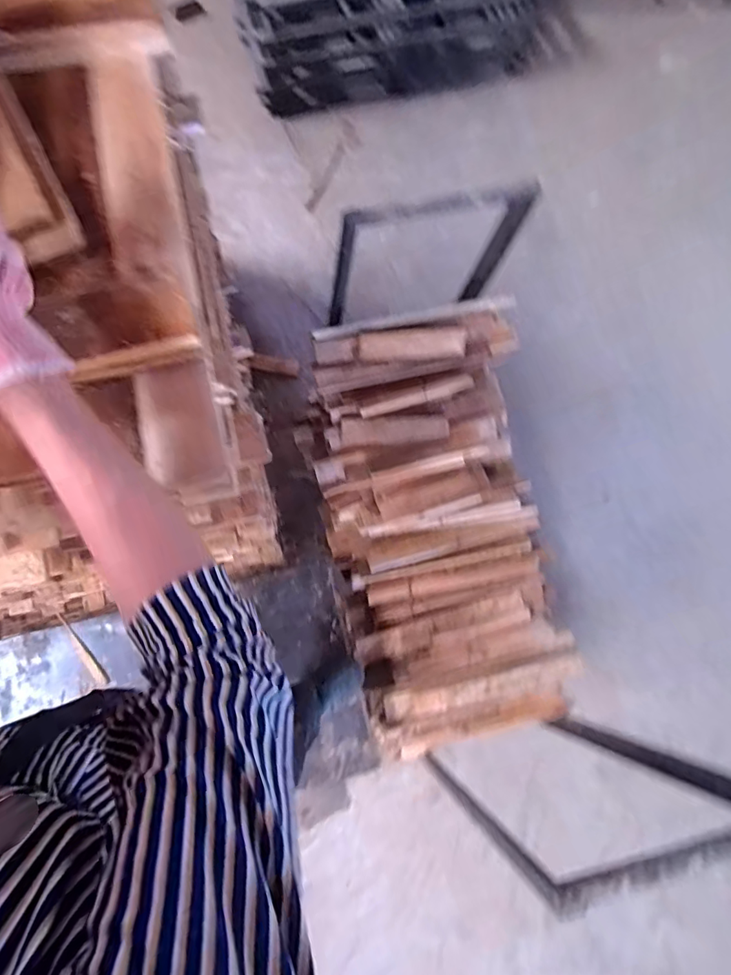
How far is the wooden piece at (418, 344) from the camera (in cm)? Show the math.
Opposite edges: (357, 348), (466, 343)
Physical size ≈ 28.9 cm
Apparent size = √((466 − 357)² + (348 − 343)²) = 109 px
Focal length ≈ 490 px
Distance from the camera = focal length × physical size / apparent size = 490 × 28.9 / 109 = 129.9 cm
